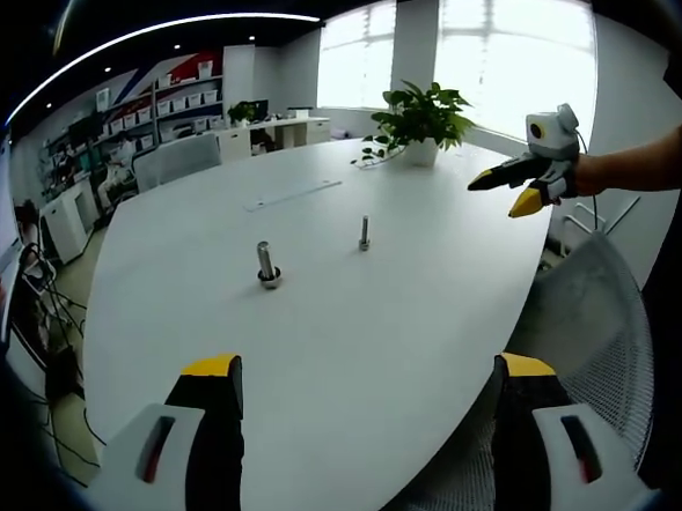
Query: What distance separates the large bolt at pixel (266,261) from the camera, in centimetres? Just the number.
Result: 32.0
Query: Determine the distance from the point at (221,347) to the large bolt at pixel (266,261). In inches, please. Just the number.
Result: 5.0
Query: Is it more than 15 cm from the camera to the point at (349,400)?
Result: yes
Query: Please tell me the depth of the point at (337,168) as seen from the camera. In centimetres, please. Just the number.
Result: 83.4
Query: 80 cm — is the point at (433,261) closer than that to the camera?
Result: yes
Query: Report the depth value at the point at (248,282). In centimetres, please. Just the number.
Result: 34.8
